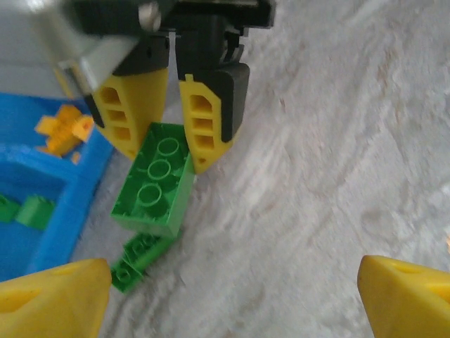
Q: To bring the green brick seen at (x=150, y=205) and the gripper together by moving only the green brick seen at (x=150, y=205), which way should it go in the camera view: left or right?
A: Right
Q: Which way does the blue tray seen at (x=30, y=172) travel if it's shoved outward, away from the photo's middle, right or left?
A: Left
Q: If this image is rotated 90 degrees clockwise, would the green brick seen at (x=150, y=205) end up above or below the gripper?
A: Above
